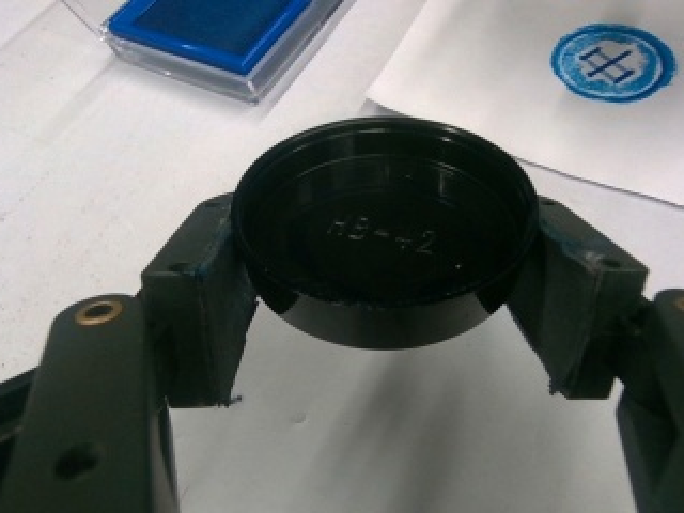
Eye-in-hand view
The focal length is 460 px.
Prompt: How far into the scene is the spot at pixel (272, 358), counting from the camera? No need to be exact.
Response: Roughly 14 cm from the viewpoint.

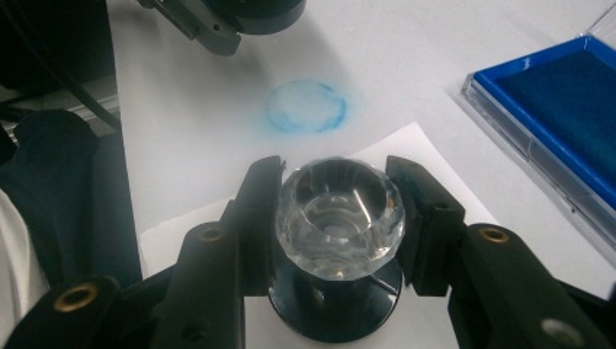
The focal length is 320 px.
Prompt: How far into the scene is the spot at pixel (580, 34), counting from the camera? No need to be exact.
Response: Roughly 22 cm from the viewpoint.

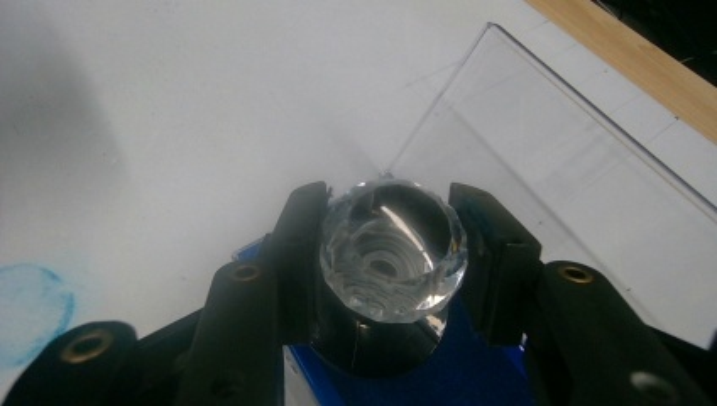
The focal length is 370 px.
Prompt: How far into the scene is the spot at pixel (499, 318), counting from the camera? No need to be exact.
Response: Roughly 8 cm from the viewpoint.

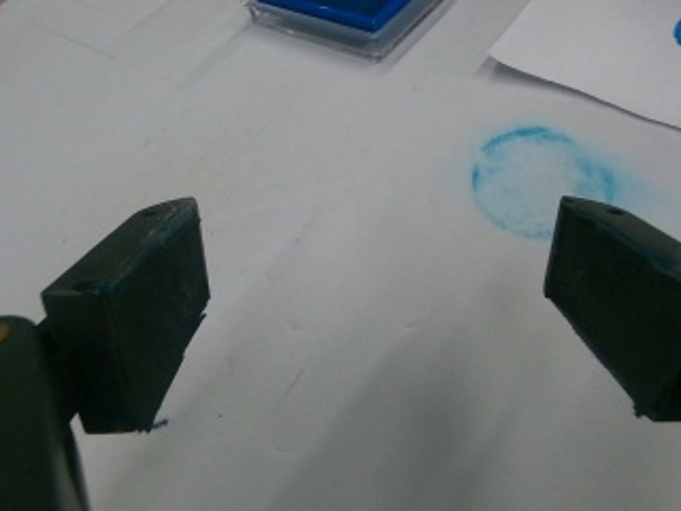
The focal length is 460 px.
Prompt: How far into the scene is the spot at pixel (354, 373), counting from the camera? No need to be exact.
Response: Roughly 13 cm from the viewpoint.

